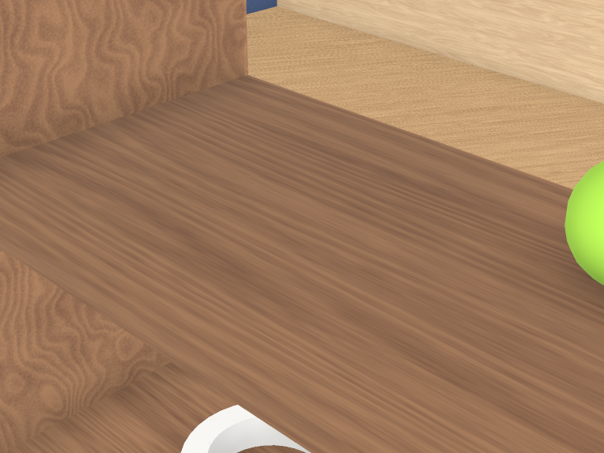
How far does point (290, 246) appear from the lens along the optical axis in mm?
480

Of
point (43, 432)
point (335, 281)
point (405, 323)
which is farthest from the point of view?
point (43, 432)

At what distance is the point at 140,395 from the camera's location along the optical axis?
27.48 inches

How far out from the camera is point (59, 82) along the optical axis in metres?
0.582

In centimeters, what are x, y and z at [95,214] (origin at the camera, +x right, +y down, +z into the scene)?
(-10.5, -0.6, 50.8)

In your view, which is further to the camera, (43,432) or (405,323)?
(43,432)

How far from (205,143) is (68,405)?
0.215 meters

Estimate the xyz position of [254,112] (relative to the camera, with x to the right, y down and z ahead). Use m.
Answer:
(-0.030, -0.072, 0.629)

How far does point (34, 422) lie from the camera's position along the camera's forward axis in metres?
0.656

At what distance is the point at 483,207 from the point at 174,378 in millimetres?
297

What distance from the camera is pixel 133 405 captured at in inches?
27.12

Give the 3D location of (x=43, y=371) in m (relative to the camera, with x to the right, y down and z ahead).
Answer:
(-0.167, 0.094, 0.647)

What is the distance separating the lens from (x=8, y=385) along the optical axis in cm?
63.0

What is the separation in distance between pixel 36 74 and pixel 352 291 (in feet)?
0.795

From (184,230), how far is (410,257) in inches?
4.41

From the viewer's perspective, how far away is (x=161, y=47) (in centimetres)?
62.7

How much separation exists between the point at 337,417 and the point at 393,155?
0.236 metres

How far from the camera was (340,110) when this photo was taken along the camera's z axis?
63.3 centimetres

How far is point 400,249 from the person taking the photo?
18.78 inches

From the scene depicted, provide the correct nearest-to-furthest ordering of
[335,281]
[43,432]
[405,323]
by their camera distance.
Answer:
[405,323]
[335,281]
[43,432]

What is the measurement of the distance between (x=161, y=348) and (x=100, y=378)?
10.89 inches

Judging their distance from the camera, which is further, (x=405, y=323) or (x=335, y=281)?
(x=335, y=281)
